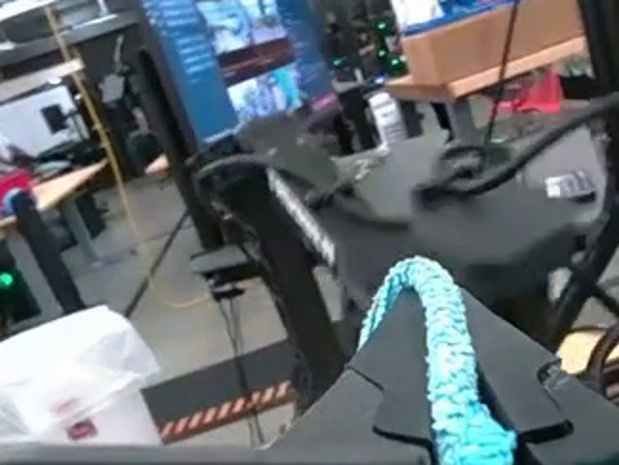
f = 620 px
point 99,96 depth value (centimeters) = 552.9
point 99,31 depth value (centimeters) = 555.6
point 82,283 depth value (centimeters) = 506.1
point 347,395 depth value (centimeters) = 6.9
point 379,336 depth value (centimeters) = 8.4
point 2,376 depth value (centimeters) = 232.5
